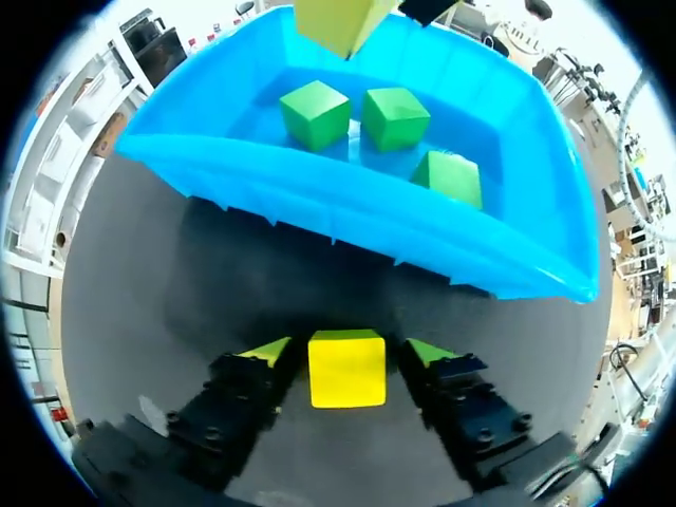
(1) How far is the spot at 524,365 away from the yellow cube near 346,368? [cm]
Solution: I'd say 13.9 cm.
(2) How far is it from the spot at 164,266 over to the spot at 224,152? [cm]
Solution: ~11.4 cm
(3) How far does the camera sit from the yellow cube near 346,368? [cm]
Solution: The yellow cube near 346,368 sits about 7.8 cm away.
